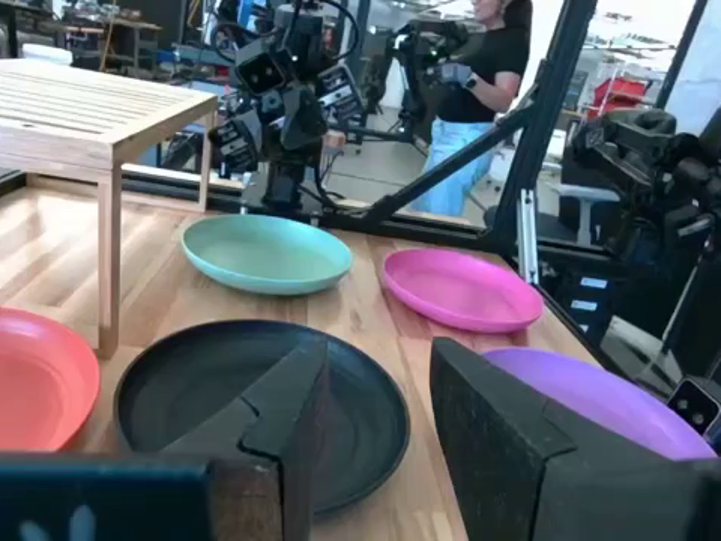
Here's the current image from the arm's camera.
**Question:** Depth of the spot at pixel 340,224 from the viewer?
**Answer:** 31 inches

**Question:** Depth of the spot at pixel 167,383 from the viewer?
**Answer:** 14 inches

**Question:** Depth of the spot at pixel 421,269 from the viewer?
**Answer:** 26 inches

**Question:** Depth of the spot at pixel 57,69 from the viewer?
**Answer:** 23 inches

